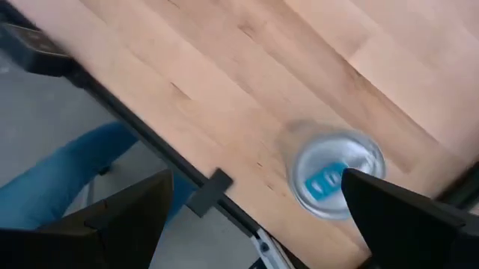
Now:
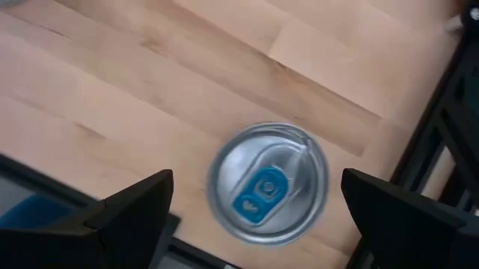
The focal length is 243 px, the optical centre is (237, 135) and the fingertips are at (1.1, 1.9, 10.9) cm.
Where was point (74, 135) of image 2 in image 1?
[167, 91]
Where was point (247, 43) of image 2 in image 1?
[330, 45]
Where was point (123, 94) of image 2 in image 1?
[212, 66]
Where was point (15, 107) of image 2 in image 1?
[128, 58]
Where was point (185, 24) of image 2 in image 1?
[280, 16]
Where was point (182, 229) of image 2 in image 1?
[232, 189]
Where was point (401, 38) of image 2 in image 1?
out of view
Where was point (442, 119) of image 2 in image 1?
out of view
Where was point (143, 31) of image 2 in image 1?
[242, 15]
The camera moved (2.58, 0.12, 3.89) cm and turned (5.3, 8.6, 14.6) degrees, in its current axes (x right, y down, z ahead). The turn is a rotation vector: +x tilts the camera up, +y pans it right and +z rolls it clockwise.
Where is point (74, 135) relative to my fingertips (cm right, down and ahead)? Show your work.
Same point in image 1: (167, 91)
Lens distortion: small
Corrected for the turn = (167, 91) rotated by (-5.3, -8.6, -14.6) degrees = (120, 136)
Parallax in x = 120 - 74 = 46 px
Pixels from centre = 120 - 237 = -117 px
Depth = (focal length * move right - pixels from centre * move ahead) / parallax = (243 * 2.58 - (-117) * 3.89) / 46 = (626.94 - (-455.13)) / 46 = 1082.07 / 46 = 23.5 cm
Right of the camera = (x - centre x) * depth / focal length = (74 - 237) * 23.5 / 243 = -15.8 cm
Down from the camera = (y - centre y) * depth / focal length = (135 - 135) * 23.5 / 243 = 0.0 cm
Offset = (right, down, depth) - fingertips = (-15.8, 0.0, 23.5) - (1.1, 1.9, 10.9) = (-16.9, -1.9, 12.6) cm
Between the fingers? no
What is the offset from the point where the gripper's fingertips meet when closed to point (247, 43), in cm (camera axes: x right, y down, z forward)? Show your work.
Same point in image 1: (330, 45)
Lens distortion: small
Corrected for the turn = (330, 45) rotated by (-5.3, -8.6, -14.6) degrees = (268, 58)
Parallax in x = 268 - 247 = 21 px
Pixels from centre = 268 - 237 = 31 px
Depth = (focal length * move right - pixels from centre * move ahead) / parallax = (243 * 2.58 - 31 * 3.89) / 21 = (626.94 - 120.59) / 21 = 506.35 / 21 = 24.1 cm
Right of the camera = (x - centre x) * depth / focal length = (247 - 237) * 24.1 / 243 = 1.0 cm
Down from the camera = (y - centre y) * depth / focal length = (43 - 135) * 24.1 / 243 = -9.1 cm
Offset = (right, down, depth) - fingertips = (1.0, -9.1, 24.1) - (1.1, 1.9, 10.9) = (-0.1, -11.0, 13.2) cm
Between the fingers? no
